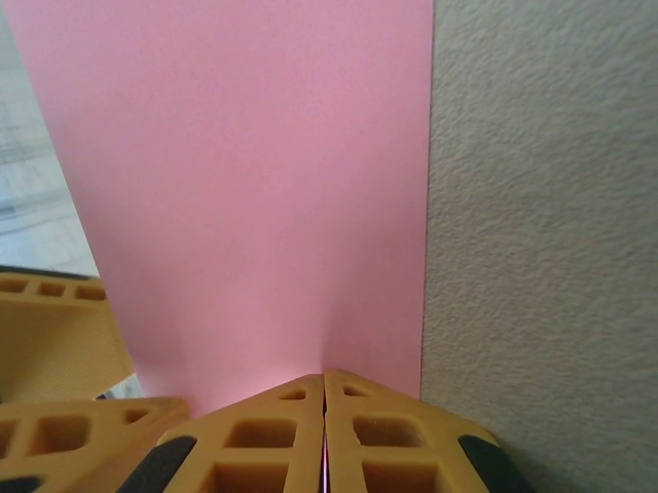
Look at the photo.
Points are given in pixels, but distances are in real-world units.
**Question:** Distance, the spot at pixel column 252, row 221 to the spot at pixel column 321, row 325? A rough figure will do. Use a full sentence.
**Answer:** The real-world distance between the spot at pixel column 252, row 221 and the spot at pixel column 321, row 325 is approximately 1 inch.

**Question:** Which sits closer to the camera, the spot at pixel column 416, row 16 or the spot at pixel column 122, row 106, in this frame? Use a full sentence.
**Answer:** Out of the spot at pixel column 416, row 16 and the spot at pixel column 122, row 106, closest to the camera is the spot at pixel column 416, row 16.

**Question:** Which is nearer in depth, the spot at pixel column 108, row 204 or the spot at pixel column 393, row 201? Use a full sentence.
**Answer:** Of the spot at pixel column 108, row 204 and the spot at pixel column 393, row 201, nearest the camera position is the spot at pixel column 393, row 201.

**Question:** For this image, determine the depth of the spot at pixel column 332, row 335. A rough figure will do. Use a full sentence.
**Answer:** The spot at pixel column 332, row 335 is at a depth of 3 inches.

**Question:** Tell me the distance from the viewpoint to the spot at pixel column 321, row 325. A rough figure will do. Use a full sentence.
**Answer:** The distance from the camera to the spot at pixel column 321, row 325 is 3 inches.

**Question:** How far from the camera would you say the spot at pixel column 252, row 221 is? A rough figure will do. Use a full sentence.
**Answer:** Along the camera's viewing axis, the spot at pixel column 252, row 221 is 3 inches out.

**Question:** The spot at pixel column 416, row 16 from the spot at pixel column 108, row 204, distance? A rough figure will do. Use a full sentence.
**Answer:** The estimated distance from the spot at pixel column 108, row 204 to the spot at pixel column 416, row 16 is 3 inches.

